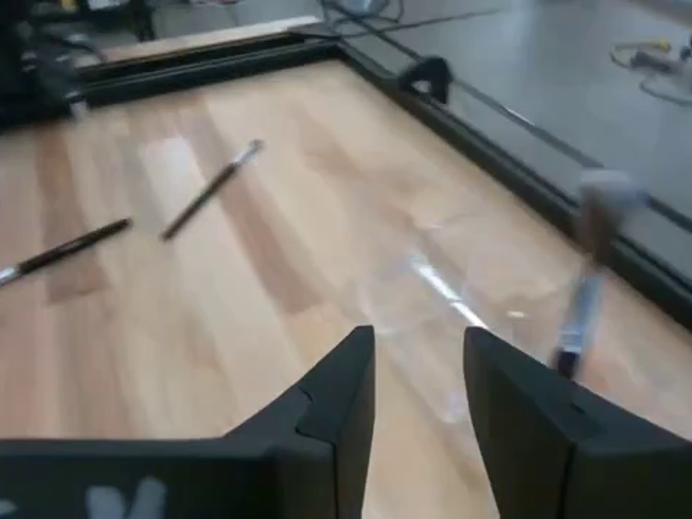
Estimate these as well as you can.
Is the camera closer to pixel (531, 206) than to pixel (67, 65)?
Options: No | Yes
Yes
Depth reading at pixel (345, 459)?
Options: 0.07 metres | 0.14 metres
0.07 metres
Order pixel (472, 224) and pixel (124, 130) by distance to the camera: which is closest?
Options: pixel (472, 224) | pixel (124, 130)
pixel (472, 224)
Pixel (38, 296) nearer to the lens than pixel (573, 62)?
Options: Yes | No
Yes
